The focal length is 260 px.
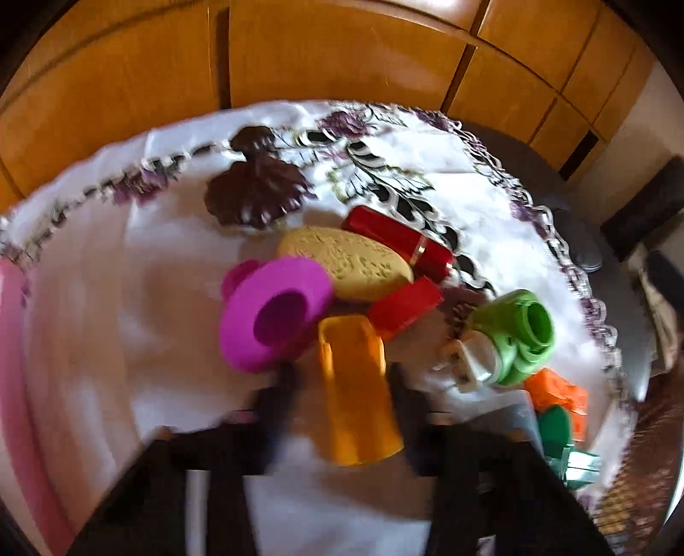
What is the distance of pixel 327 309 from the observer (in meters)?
0.128

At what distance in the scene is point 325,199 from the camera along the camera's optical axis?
0.180 metres

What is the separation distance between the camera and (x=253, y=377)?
0.390 feet

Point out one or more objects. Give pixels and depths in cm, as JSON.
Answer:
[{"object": "red block", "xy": [403, 306], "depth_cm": 11.7}, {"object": "tablecloth", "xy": [127, 277], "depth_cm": 12.5}, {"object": "magenta cup", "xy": [275, 313], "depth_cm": 11.4}]

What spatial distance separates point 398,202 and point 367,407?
15.5 centimetres

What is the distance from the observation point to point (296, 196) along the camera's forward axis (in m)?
0.141

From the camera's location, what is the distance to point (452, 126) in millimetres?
293

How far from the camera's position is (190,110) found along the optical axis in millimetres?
241

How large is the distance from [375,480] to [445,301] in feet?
0.370

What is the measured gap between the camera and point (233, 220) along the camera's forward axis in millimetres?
130

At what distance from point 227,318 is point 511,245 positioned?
231mm

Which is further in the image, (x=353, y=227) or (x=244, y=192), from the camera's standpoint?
(x=353, y=227)

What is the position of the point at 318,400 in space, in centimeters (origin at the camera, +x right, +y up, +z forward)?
(-1.1, -4.9, 12.0)

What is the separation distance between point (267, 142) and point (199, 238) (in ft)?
0.248

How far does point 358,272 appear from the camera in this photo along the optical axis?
0.423 feet

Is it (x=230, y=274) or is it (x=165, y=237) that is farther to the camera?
(x=165, y=237)

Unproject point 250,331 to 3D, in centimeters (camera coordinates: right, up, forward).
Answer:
(-3.6, -1.3, 10.0)

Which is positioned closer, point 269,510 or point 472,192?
point 269,510
